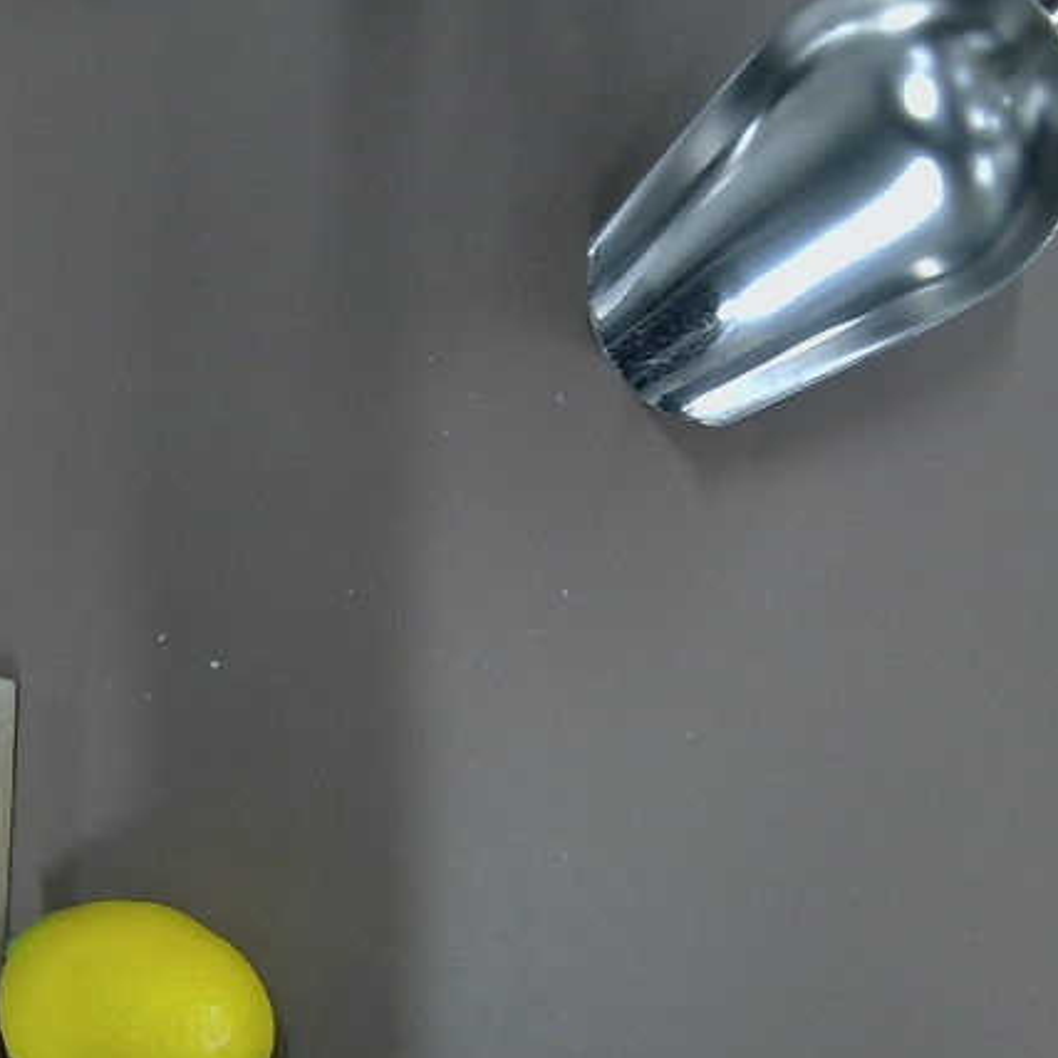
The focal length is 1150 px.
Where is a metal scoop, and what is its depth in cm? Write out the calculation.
Position in the image: (843, 192)
Edges: (765, 45), (1003, 283)
Apparent span = √((1003 − 765)² + (283 − 45)²) = 337 px
Real span ≈ 10.2 cm
Depth = focal length × real span ÷ apparent span = 1150 × 10.2 ÷ 337 = 34.8 cm
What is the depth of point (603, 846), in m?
0.39
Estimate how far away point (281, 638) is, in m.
0.39
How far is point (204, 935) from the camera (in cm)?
36.3
